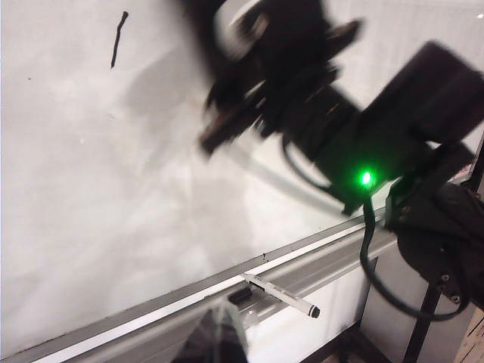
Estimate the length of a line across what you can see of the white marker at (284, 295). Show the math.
Physical size ≈ 11.9 cm
Opposite edges: (244, 274), (319, 314)
Size in pixels = √((319 − 244)² + (314 − 274)²) = 85 px
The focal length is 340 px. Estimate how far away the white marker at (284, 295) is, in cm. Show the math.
Depth = focal length × physical size / size in pixels = 340 × 11.9 / 85 = 47.6 cm
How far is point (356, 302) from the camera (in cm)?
159.7
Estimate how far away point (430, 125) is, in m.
0.215
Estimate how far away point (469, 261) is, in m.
0.225
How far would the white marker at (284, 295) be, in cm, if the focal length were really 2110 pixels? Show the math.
Depth = focal length × physical size / size in pixels = 2110 × 11.9 / 85 = 295.4 cm
